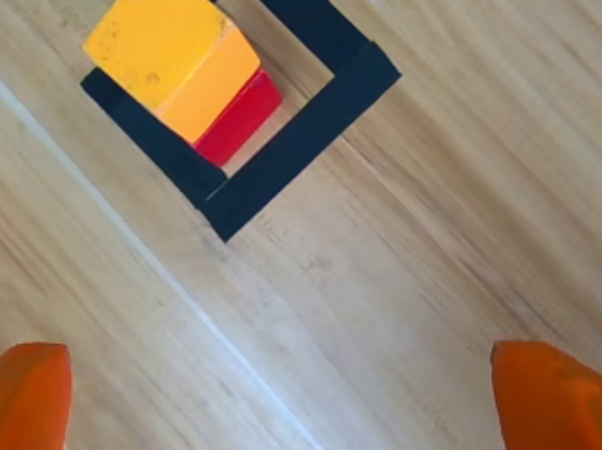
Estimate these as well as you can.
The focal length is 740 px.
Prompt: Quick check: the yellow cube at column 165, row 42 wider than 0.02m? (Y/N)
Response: Y

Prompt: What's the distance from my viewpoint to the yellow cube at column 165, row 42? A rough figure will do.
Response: Roughly 10in

